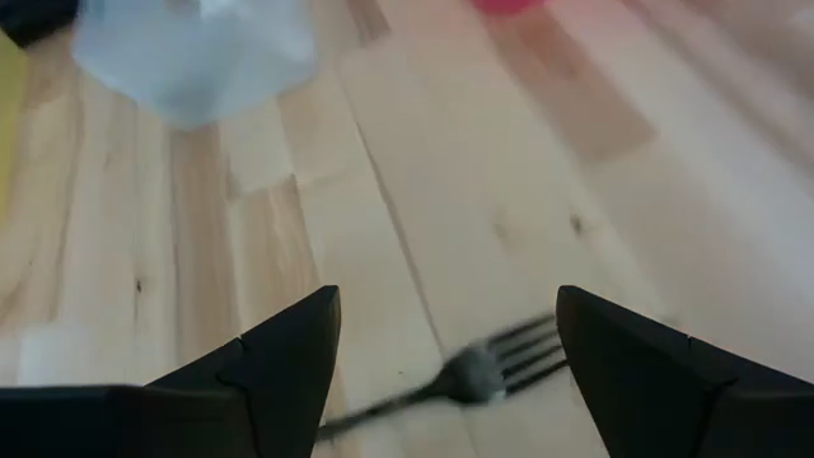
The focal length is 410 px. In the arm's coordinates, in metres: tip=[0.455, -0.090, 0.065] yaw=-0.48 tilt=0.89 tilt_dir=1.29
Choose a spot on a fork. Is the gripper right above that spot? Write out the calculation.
Fork: pixel (477, 374)
Going straight down, the gripper lands at: (477, 360)
Error right in the picture ~ 0.000 m
Error up in the picture ~ -0.006 m
Picture right, in the arm's axes = (cos(yaw), sin(yaw)) = (cos(-0.48), sin(-0.48)) = (0.887, -0.462)
Picture up, in the arm's axes = (-sin(yaw), cos(yaw)) = (0.462, 0.887)
Move = error right * picture right + error up * picture up = 0.000 * (0.887, -0.462) + (-0.006) * (0.462, 0.887) = (-0.003, -0.005) m
Goal = tip + move = (0.455, -0.090) + (-0.003, -0.005) = (0.452, -0.095) m
Length of the move = sqrt((-0.003)**2 + (-0.005)**2) = 0.006 m
Lined up (within 0.02 m)? 0.006 < 0.02, so yes
